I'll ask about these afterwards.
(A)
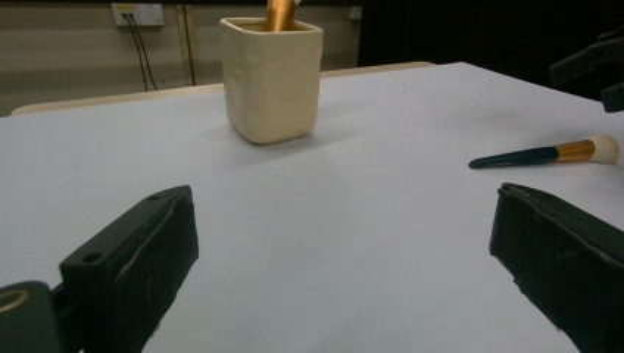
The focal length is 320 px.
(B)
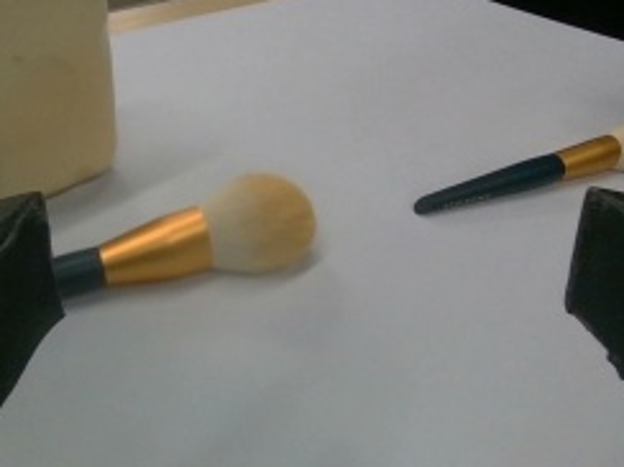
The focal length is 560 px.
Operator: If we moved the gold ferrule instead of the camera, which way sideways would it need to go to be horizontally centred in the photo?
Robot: right
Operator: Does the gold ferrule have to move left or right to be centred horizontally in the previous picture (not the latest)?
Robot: left
